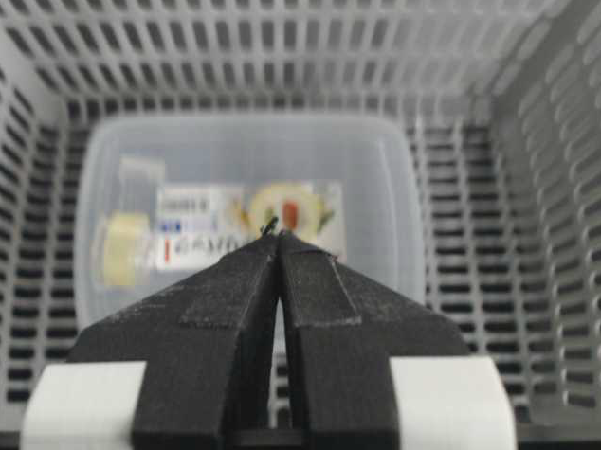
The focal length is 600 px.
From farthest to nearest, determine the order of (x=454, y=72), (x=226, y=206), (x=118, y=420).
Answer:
(x=454, y=72) → (x=226, y=206) → (x=118, y=420)

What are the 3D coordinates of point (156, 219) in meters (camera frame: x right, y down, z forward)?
(-0.086, -0.003, 0.360)

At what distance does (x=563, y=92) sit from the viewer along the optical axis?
409 mm

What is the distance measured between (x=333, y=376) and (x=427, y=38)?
380 millimetres

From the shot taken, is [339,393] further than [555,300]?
No

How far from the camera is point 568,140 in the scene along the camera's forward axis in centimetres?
40.7

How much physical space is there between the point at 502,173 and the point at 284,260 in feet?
1.229

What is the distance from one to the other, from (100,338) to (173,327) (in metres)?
0.012

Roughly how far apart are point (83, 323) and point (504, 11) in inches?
13.00

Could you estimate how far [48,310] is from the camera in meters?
0.416

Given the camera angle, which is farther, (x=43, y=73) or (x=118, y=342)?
(x=43, y=73)

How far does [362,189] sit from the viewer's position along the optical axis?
1.241 feet

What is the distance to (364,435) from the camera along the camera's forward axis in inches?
2.91

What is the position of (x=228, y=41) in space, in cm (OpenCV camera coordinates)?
(-5.0, -12.7, 41.6)

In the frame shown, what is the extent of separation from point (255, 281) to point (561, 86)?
36.0 cm

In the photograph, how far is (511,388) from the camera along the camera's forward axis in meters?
0.420

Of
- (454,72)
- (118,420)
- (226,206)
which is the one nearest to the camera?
(118,420)

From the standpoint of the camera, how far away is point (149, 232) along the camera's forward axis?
342 mm

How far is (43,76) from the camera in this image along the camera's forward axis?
0.437m

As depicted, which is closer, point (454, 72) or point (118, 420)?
point (118, 420)

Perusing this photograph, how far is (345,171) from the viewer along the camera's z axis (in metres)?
0.382

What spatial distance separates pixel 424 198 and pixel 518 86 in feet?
0.368

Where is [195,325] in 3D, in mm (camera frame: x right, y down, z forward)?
(-17, 16, 98)
